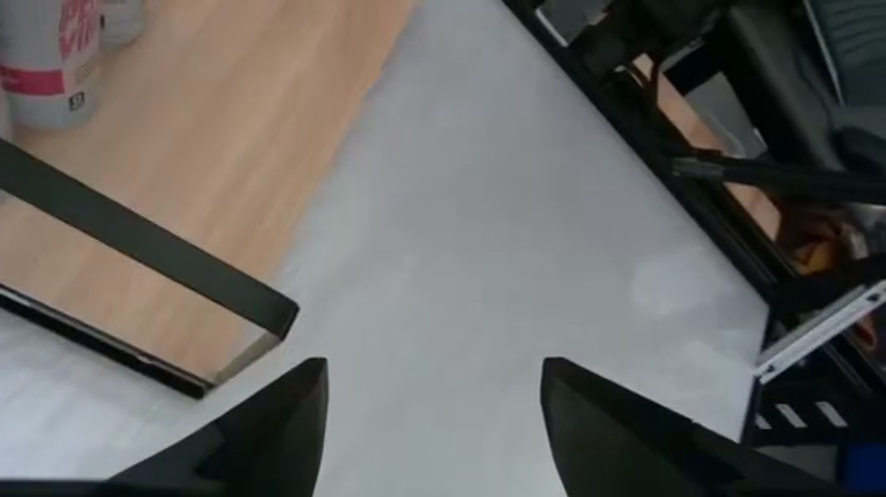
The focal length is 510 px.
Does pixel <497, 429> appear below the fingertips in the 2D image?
Yes
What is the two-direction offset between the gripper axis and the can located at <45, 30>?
Left by 0.142 meters and up by 0.083 meters
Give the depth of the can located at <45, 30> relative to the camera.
Roughly 0.195 meters
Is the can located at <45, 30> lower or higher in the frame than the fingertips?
Higher
